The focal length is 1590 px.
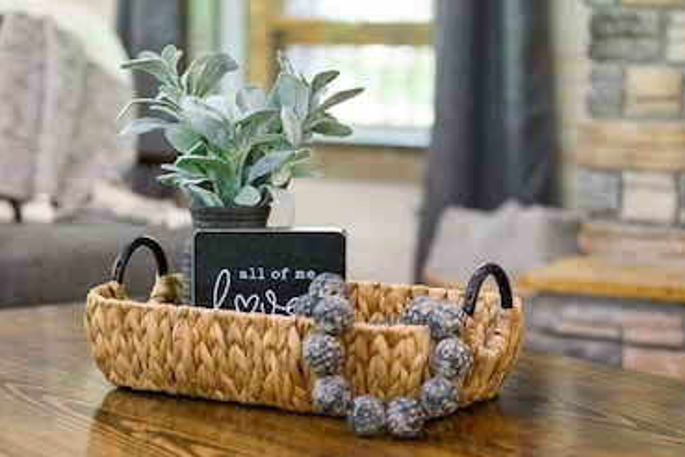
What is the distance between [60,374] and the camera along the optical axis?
1848 mm

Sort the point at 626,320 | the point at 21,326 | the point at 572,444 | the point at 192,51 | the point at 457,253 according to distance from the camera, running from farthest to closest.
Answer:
the point at 192,51, the point at 457,253, the point at 626,320, the point at 21,326, the point at 572,444

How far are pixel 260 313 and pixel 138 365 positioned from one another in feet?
0.47

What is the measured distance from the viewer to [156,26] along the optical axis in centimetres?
439

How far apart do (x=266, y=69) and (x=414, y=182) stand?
2.06ft

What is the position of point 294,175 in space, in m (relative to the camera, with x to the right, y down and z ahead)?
(-0.06, -0.06, 1.91)

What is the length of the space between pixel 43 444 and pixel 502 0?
2.61 meters

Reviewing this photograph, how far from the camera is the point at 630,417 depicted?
1.67 meters

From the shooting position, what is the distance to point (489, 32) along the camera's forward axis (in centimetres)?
392

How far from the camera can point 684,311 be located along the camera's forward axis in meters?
3.07

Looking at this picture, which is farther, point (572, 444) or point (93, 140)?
point (93, 140)

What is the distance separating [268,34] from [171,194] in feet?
1.74

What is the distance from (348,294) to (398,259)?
2420 mm

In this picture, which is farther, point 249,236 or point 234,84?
point 234,84

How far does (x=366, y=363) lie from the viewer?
159 centimetres

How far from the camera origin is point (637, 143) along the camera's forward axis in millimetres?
3303

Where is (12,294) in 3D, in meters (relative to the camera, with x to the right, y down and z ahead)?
(-0.64, 0.13, 3.05)

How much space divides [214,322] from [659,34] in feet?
6.08

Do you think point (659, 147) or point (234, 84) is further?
point (234, 84)

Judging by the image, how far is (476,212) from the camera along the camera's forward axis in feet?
12.7

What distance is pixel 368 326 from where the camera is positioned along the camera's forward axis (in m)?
1.60

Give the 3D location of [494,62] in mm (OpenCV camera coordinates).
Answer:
(372, -406, 3923)

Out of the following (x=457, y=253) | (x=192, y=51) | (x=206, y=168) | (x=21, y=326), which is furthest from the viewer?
(x=192, y=51)
